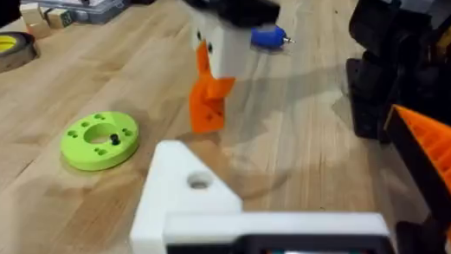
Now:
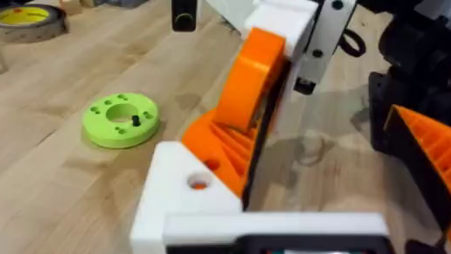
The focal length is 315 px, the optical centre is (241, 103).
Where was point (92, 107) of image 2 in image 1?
[69, 132]
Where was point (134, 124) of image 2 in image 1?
[114, 143]
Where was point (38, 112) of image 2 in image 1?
[14, 143]
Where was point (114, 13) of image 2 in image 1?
[85, 31]
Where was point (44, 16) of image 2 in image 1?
[12, 43]
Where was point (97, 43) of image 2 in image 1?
[69, 65]
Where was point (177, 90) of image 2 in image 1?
[156, 102]
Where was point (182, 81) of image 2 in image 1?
[159, 92]
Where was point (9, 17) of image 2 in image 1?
out of view
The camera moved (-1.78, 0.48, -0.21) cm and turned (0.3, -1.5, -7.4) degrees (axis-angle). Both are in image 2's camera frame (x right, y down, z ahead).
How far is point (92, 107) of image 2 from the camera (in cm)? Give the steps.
Same point in image 1: (69, 132)
Lens distortion: small
With the camera's turn undone = (69, 132) rotated by (-0.3, 1.5, 7.4) degrees = (77, 112)
Disparity in x = 77 - 92 = -15 px
Pixels from centre = 77 - 241 = -164 px
Depth = (focal length * move right - pixels from centre * move ahead) / disparity = (315 * (-1.78) - (-164) * (-0.21)) / (-15) = (-560.7 - 34.44) / (-15) = -595.14 / (-15) = 39.7 cm
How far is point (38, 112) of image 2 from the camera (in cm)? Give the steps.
Same point in image 1: (14, 143)
Lens distortion: small
With the camera's turn undone = (14, 143) rotated by (-0.3, 1.5, 7.4) degrees = (23, 115)
Disparity in x = 23 - 38 = -15 px
Pixels from centre = 23 - 241 = -218 px
Depth = (focal length * move right - pixels from centre * move ahead) / disparity = (315 * (-1.78) - (-218) * (-0.21)) / (-15) = (-560.7 - 45.78) / (-15) = -606.48 / (-15) = 40.4 cm
